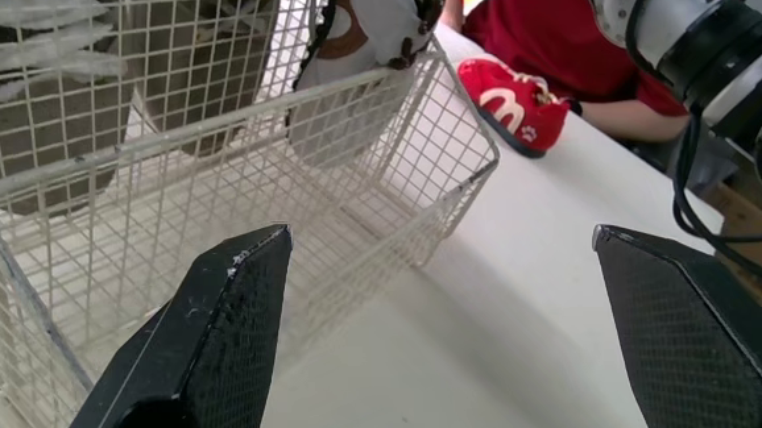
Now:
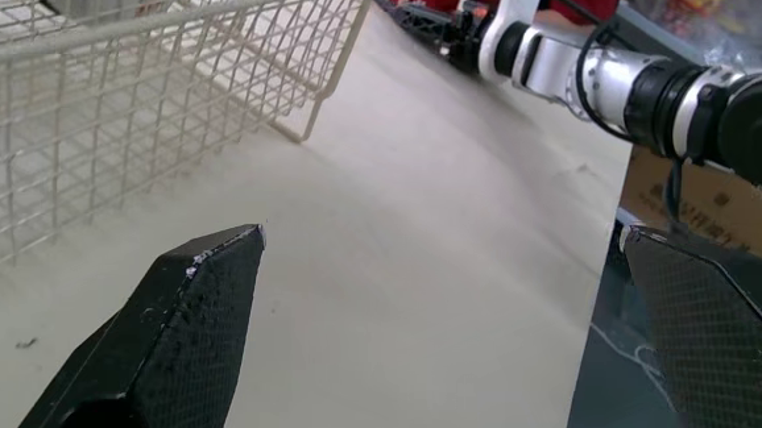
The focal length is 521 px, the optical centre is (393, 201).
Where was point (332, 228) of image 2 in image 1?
[445, 351]
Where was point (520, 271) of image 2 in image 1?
[597, 395]
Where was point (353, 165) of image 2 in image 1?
[461, 289]
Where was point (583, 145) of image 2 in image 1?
hidden
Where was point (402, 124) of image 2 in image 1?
[500, 246]
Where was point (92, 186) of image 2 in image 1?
hidden
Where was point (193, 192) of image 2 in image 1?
[343, 319]
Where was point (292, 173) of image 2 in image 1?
[413, 299]
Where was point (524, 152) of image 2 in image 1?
hidden
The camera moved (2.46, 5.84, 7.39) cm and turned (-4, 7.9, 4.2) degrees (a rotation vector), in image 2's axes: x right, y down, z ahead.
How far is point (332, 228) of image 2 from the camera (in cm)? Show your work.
In image 1: (445, 351)
Lens distortion: small
Without the rotation = (445, 351) rotated by (4, -7.9, -4.2) degrees = (382, 310)
Parallax in y = 310 - 228 = 82 px
Pixels from centre = 310 - 201 = 109 px
Depth = (focal length · move down - pixels from centre · move ahead) / parallax = (521 · 5.84 - 109 · 7.39) / 82 = (3042.64 - 805.51) / 82 = 2237.13 / 82 = 27.3 cm
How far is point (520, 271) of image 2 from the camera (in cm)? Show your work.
In image 1: (597, 395)
Lens distortion: small
Without the rotation = (597, 395) rotated by (4, -7.9, -4.2) degrees = (526, 335)
Parallax in y = 335 - 271 = 64 px
Pixels from centre = 335 - 201 = 134 px
Depth = (focal length · move down - pixels from centre · move ahead) / parallax = (521 · 5.84 - 134 · 7.39) / 64 = (3042.64 - 990.26) / 64 = 2052.38 / 64 = 32.1 cm
